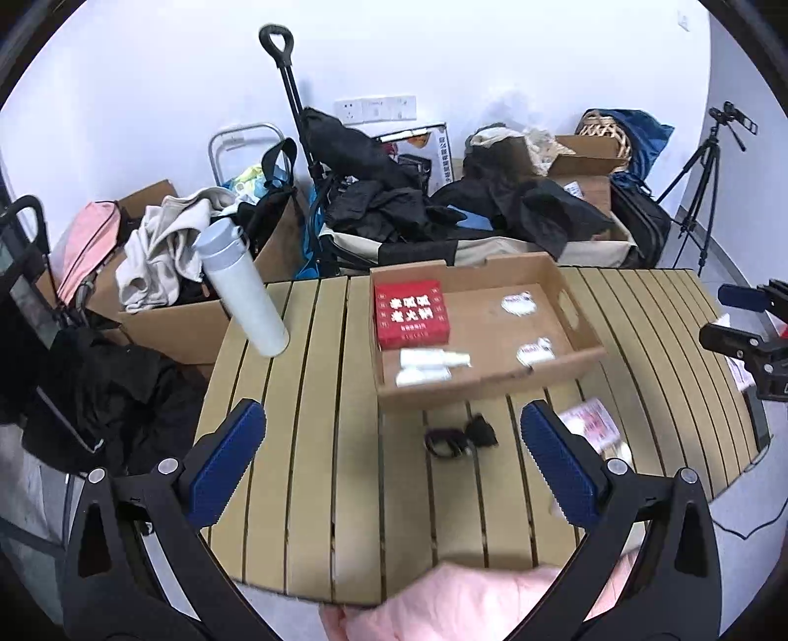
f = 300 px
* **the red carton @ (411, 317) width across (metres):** 0.105
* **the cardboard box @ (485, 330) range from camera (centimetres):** 46.0
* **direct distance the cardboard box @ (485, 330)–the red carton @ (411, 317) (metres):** 0.120
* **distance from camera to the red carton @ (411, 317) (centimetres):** 44.9
